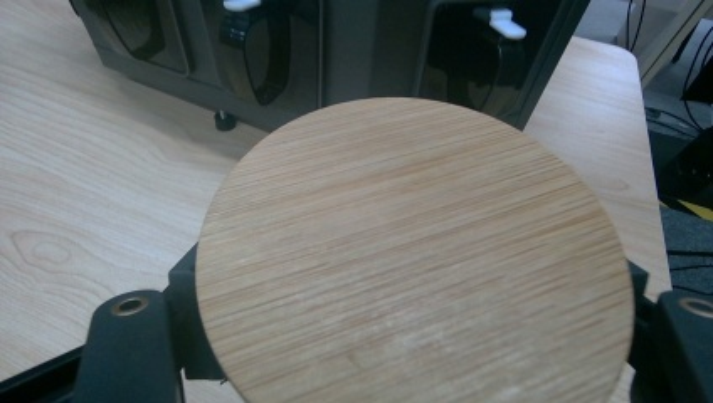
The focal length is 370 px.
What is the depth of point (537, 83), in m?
0.239
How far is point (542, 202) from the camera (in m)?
0.072
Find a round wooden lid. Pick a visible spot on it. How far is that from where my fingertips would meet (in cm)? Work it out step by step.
Where the fingertips would meet: at (384, 223), depth ≈ 11.2 cm
Round wooden lid: at (412, 252), depth ≈ 6.5 cm
Ahead = object depth - fingertip depth = 6.5 - 11.2 = -4.7 cm
Right of the fingertips ≈ 0.1 cm
Down from the fingertips ≈ 0.3 cm
Total distance = sqrt(ahead^2 + right^2 + down^2) = sqrt((-4.7)^2 + 0.1^2 + 0.3^2) = 4.7 cm
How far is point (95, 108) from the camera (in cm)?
29.2
